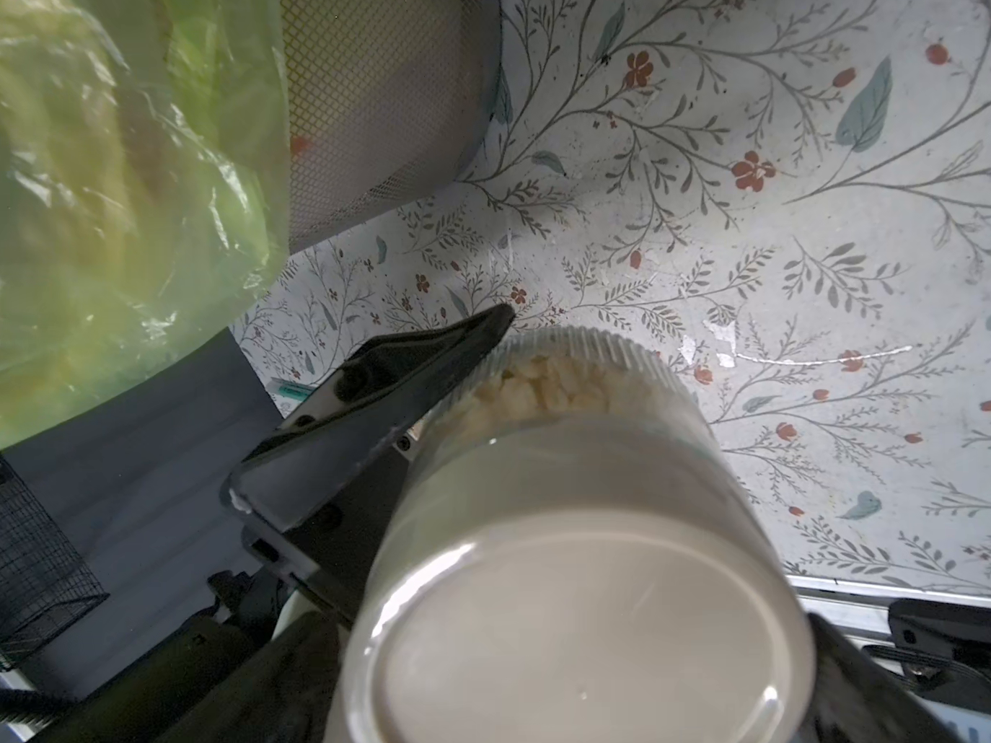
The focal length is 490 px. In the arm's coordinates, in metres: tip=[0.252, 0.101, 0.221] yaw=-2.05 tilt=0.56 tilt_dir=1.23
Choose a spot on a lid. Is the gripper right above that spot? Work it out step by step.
Lid: at (594, 666)
Going straight down, the gripper lands at: (568, 642)
Offset right in the picture ≈ 0.009 m
Offset up in the picture ≈ 0.013 m (as if seen from straight overhead; perspective puts the point's pixel below the landing spot)
Picture right, in the arm's axes = (cos(yaw), sin(yaw)) = (cos(-2.05), sin(-2.05)) = (-0.461, -0.887)
Picture up, in the arm's axes = (-sin(yaw), cos(yaw)) = (0.887, -0.461)
Move = offset right × picture right + offset up × picture up = 0.009 × (-0.461, -0.887) + 0.013 × (0.887, -0.461) = (0.007, -0.014) m
New position = tip + move = (0.252, 0.101) + (0.007, -0.014) = (0.259, 0.087) m
Distance to move = √(0.007² + (-0.014)²) = 0.016 m
Lined up (within 0.02 m)? 0.016 < 0.02, so yes
